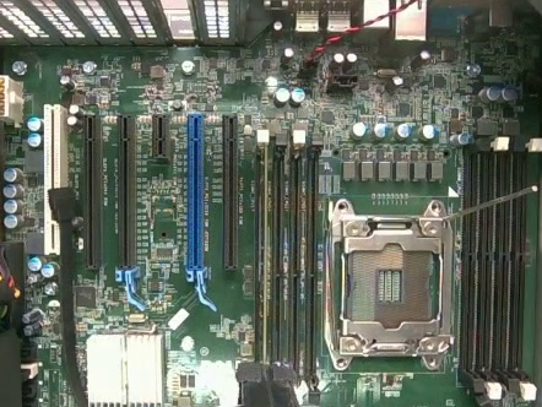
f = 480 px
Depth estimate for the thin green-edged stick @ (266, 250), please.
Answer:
around 29.2 centimeters
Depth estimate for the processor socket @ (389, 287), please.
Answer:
around 29.9 centimeters
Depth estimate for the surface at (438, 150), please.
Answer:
around 30.3 centimeters
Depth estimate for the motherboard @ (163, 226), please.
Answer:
around 28.9 centimeters
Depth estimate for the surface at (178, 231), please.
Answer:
around 29.0 centimeters
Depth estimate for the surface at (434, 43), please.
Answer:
around 30.3 centimeters
